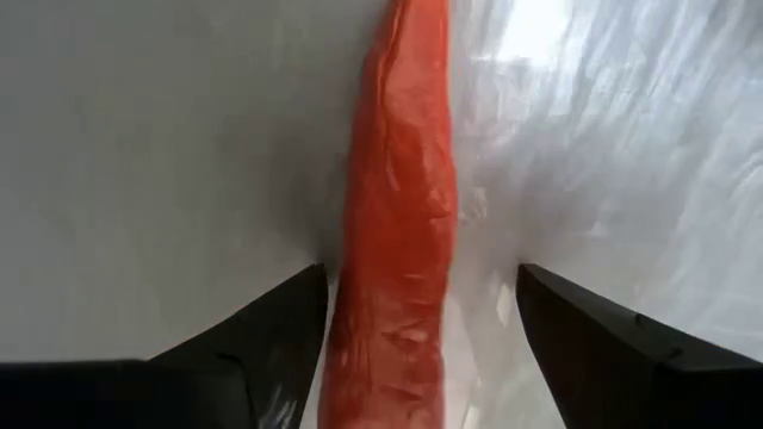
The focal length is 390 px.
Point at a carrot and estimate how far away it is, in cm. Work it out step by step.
Location: (399, 227)
Edges: (345, 212), (457, 218)
Apparent span = sqrt((457 - 345)^2 + (218 - 212)^2) = 112 px
Real span ≈ 2.7 cm
Distance from the camera = focal length * real span / apparent span = 390 * 2.7 / 112 = 9.4 cm
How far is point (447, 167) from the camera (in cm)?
9.0
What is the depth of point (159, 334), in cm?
12.6
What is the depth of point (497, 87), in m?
0.094
